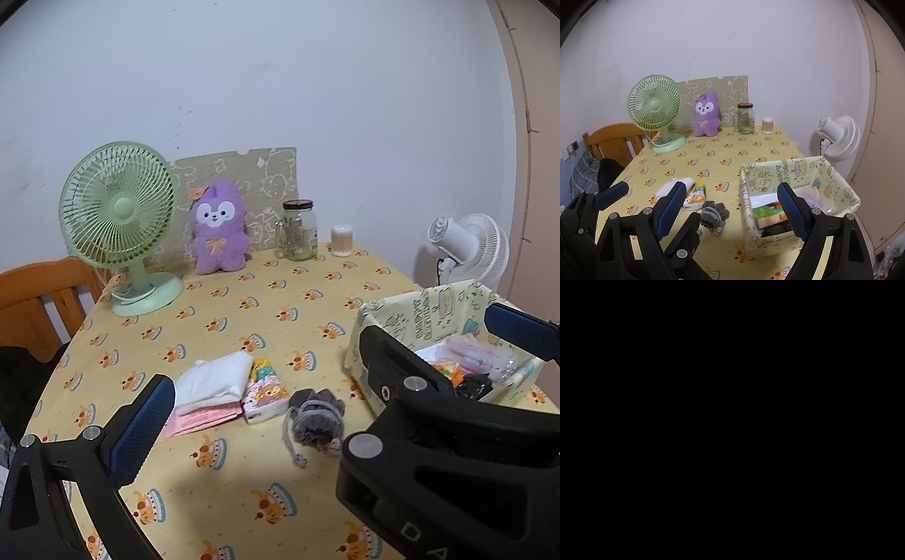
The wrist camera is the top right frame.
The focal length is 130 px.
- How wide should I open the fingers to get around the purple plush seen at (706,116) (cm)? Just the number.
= 12.3
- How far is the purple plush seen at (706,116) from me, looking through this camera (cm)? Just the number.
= 60.3
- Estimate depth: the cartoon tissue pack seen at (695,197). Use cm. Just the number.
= 27.8
